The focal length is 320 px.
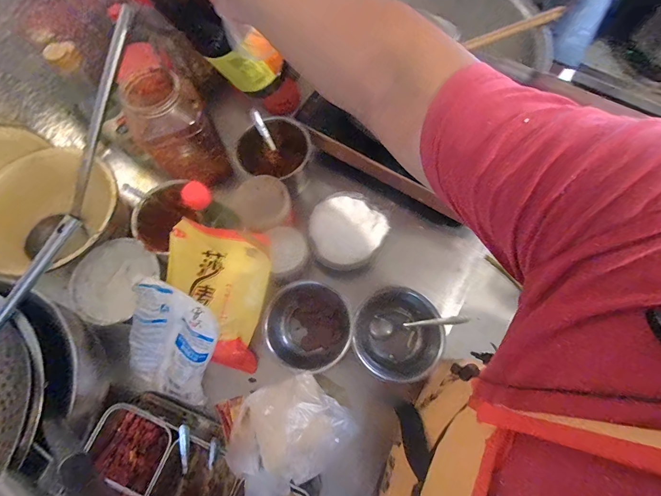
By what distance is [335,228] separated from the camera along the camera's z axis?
0.578 metres

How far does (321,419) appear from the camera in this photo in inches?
15.77

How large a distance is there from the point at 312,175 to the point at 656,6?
4.384ft

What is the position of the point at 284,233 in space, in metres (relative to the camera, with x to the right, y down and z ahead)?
(-0.075, -0.024, 0.512)

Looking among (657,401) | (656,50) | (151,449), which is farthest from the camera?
(656,50)

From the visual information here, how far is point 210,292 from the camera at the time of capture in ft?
1.599

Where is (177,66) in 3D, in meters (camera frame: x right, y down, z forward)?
(-0.306, -0.364, 0.624)

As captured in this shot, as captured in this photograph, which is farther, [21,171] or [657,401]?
[21,171]

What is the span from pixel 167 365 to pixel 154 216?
0.816ft

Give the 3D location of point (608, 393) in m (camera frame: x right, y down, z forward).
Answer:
(0.136, 0.072, 0.159)

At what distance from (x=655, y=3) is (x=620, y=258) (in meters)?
1.500

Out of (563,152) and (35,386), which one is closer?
(563,152)

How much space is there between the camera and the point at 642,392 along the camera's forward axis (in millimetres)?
148

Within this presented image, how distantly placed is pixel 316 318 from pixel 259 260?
6.33 inches

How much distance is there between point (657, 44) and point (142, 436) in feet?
6.253

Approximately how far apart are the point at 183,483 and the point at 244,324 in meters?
0.237

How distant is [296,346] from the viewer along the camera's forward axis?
0.546 metres

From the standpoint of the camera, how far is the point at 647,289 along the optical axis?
14.4cm

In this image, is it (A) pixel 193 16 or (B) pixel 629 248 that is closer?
(B) pixel 629 248

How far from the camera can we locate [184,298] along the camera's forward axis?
42.1 cm

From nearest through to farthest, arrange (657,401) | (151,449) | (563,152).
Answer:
1. (657,401)
2. (563,152)
3. (151,449)

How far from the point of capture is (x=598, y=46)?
4.072 feet

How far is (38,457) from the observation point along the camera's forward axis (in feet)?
1.127
